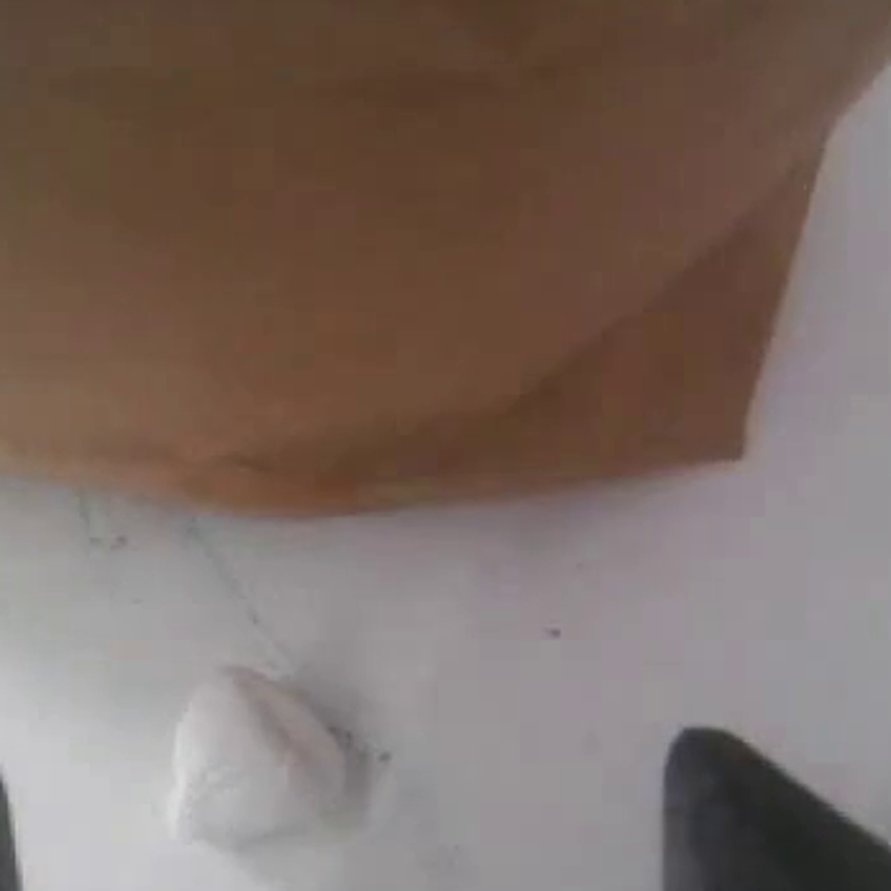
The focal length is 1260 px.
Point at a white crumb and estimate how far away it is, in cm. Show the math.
Location: (257, 761)
Endpoints: (176, 753), (347, 767)
Span in pixels = √((347 - 176)² + (767 - 753)²) = 172 px
Physical span ≈ 2.4 cm
Distance from the camera = focal length × physical span / span in pixels = 1260 × 2.4 / 172 = 17.6 cm
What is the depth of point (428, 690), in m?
0.180
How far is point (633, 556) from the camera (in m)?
0.187
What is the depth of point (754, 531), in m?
0.188
